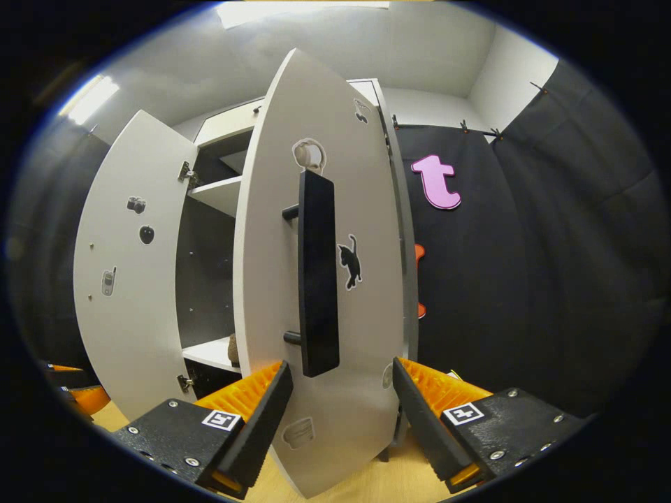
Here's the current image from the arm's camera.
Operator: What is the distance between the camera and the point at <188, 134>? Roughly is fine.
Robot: Somewhere near 1556 mm.
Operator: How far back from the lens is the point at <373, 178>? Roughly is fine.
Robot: I'd say 285 mm.
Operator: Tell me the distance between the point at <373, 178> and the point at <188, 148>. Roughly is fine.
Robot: Around 507 mm, point to point.
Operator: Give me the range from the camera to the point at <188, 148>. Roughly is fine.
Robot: Somewhere near 435 mm.
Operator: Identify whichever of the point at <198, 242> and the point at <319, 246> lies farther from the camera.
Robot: The point at <198, 242> sits farther back.
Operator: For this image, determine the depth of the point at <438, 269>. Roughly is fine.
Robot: The camera is 738 mm from the point at <438, 269>.
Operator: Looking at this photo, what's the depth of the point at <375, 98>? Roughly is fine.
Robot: Looks like 397 mm.
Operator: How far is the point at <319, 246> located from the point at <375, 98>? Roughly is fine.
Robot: Close to 484 mm.
